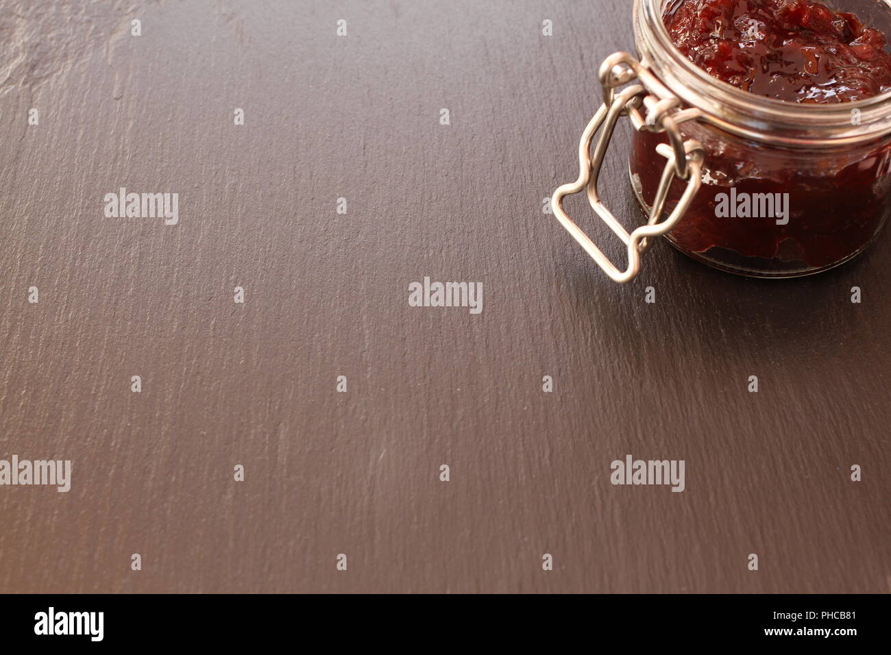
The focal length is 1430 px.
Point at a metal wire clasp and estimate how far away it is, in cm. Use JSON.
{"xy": [672, 151], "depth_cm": 34.6}
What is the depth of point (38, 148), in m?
0.416
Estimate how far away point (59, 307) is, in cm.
38.4
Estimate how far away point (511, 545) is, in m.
0.348
